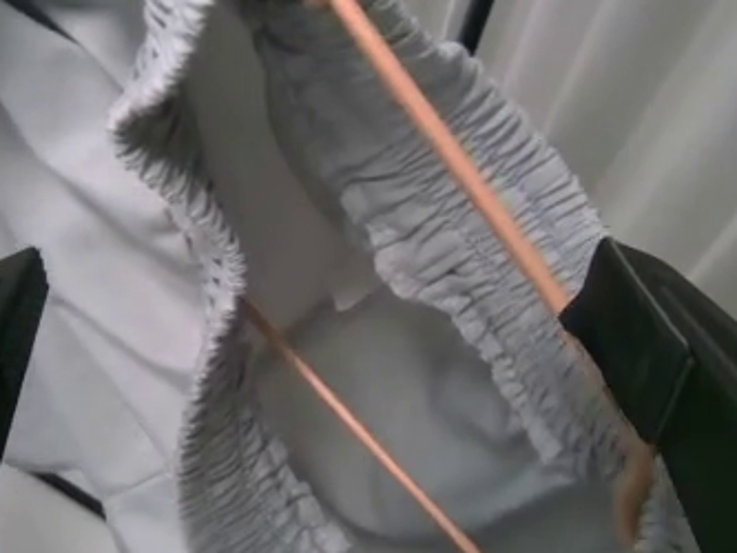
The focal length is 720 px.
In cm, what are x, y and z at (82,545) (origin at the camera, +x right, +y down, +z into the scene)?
(-43.1, 40.8, 102.6)

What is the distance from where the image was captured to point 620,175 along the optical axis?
1393 mm

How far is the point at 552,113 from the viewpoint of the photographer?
1.420m

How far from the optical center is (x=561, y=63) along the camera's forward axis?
1.408 m

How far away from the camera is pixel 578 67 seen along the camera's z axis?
1.337 metres

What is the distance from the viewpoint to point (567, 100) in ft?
4.520

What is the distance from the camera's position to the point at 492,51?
1.526 metres

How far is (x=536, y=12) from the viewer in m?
1.411

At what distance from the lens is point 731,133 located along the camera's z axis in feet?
3.862

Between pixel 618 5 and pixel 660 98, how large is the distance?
0.559 ft

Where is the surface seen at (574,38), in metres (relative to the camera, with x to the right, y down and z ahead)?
(0.363, -0.429, 1.360)

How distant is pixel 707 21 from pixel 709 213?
0.994 ft

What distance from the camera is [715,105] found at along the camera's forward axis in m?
1.181

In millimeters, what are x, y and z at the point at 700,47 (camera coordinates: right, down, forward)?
(507, -355, 1195)
